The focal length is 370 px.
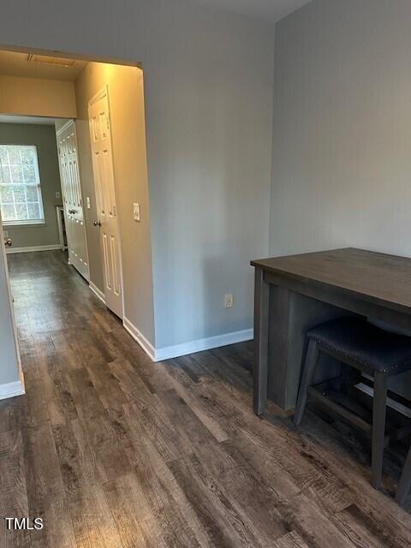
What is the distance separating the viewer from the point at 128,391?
7.95ft

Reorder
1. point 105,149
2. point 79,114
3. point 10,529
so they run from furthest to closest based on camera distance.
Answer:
point 79,114
point 105,149
point 10,529

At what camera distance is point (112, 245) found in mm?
3609

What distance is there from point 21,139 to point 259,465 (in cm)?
719

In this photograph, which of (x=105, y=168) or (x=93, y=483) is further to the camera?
(x=105, y=168)

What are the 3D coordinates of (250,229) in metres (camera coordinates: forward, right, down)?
(3.00, 0.36, -0.36)

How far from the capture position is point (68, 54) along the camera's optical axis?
7.02ft

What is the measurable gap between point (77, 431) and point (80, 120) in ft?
11.4

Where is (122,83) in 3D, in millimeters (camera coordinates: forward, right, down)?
(2729, -609, -1404)

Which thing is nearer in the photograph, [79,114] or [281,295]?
[281,295]

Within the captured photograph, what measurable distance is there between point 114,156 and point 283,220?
60.3 inches

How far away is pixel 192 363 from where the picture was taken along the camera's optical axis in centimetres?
279

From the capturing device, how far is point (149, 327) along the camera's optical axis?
2.89 metres

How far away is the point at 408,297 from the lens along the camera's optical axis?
4.51 feet

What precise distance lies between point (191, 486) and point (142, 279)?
1.61m

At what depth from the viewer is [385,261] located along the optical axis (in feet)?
6.33

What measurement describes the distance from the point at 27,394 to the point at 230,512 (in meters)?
1.55

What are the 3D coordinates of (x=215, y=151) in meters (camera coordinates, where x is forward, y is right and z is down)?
(2.71, 0.07, -0.90)

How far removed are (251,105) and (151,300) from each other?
5.38ft

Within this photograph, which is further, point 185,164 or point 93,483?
point 185,164

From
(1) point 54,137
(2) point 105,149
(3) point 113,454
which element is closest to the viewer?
(3) point 113,454

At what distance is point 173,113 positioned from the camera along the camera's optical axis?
8.18 ft

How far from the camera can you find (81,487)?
166 cm
